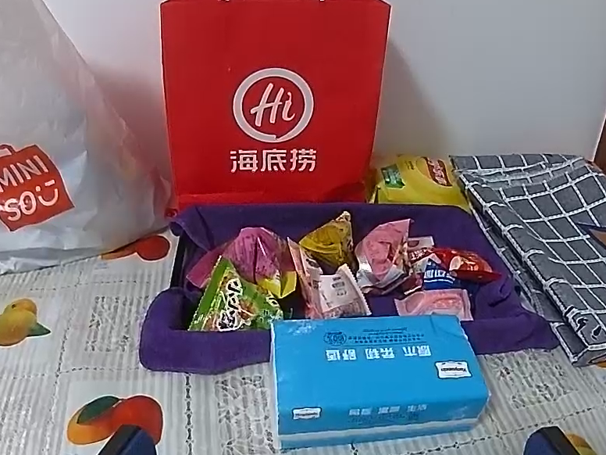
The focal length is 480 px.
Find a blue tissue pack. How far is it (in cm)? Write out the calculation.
Location: (380, 377)
Opposite edges: (275, 385), (480, 368)
Apparent size = √((480 - 275)² + (385 - 368)²) = 206 px
Physical size ≈ 15.2 cm
Distance from the camera = focal length · physical size / apparent size = 480 · 15.2 / 206 = 35.4 cm
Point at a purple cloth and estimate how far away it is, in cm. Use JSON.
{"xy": [502, 324], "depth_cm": 42.2}
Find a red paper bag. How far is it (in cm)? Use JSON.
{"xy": [272, 80], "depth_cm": 45.4}
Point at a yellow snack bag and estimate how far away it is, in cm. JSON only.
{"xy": [407, 179], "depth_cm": 59.9}
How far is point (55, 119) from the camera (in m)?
0.369
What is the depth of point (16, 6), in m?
0.291
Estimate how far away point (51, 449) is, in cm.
31.8
